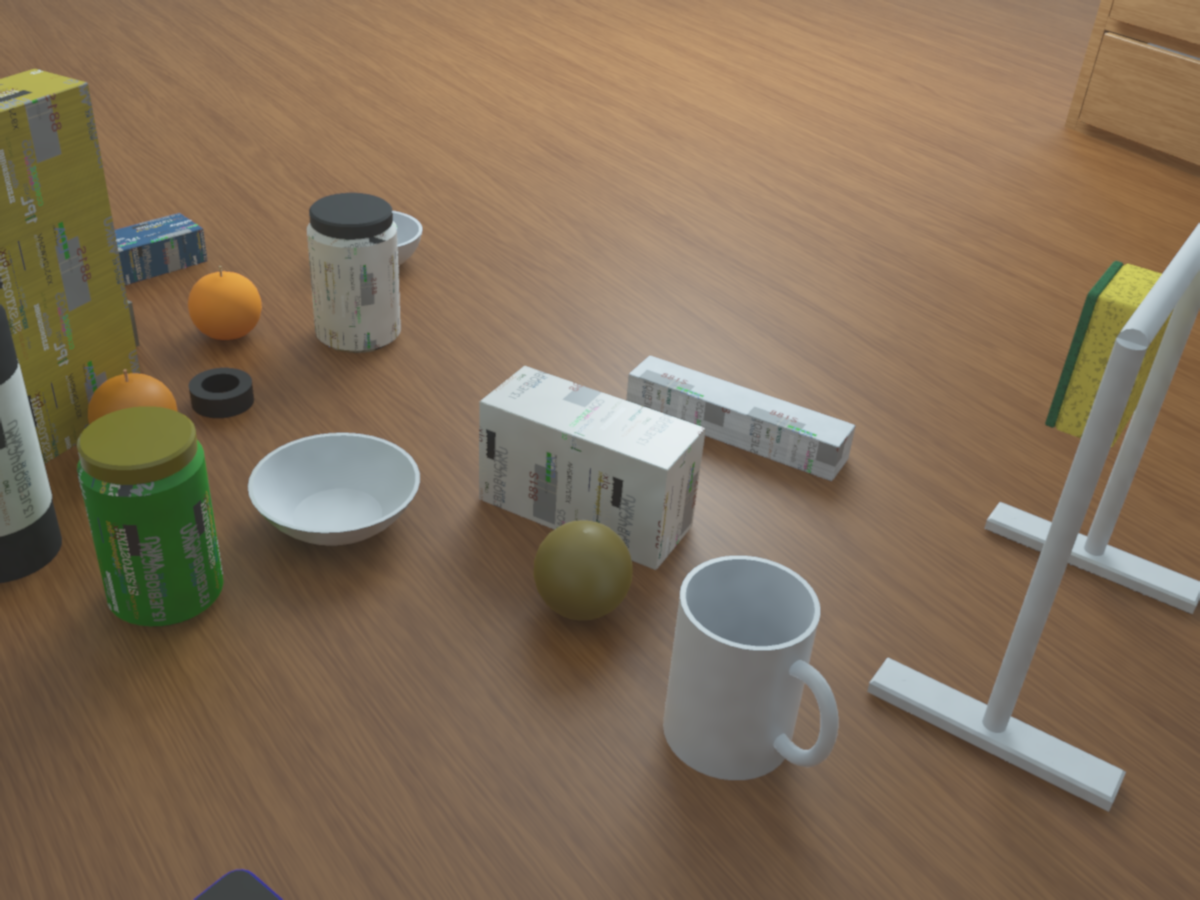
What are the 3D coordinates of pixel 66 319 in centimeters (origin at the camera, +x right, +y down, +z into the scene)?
(-41.2, -10.1, 92.3)

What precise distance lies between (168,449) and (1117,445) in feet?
2.628

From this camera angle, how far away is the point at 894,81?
6.305 feet

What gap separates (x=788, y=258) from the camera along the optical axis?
1.350 metres

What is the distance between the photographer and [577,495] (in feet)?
2.924

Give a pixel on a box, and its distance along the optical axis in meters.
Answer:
(743, 417), 1.011 meters

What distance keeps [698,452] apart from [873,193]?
0.769 meters

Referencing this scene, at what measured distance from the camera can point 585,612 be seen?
0.809 metres

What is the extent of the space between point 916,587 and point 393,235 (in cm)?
54.9

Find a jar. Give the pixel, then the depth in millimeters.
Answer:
[354,272], 1067 millimeters

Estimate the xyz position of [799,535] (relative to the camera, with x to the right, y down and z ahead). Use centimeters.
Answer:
(15.6, 6.7, 93.5)

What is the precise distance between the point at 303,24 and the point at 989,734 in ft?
5.496

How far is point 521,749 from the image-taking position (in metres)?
0.741

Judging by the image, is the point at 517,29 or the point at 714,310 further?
the point at 517,29

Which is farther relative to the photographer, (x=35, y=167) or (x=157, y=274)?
(x=157, y=274)

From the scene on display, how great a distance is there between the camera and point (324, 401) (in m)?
1.049

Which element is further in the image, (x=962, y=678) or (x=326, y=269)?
(x=326, y=269)

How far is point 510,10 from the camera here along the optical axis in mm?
2125

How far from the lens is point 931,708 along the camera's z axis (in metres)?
0.775
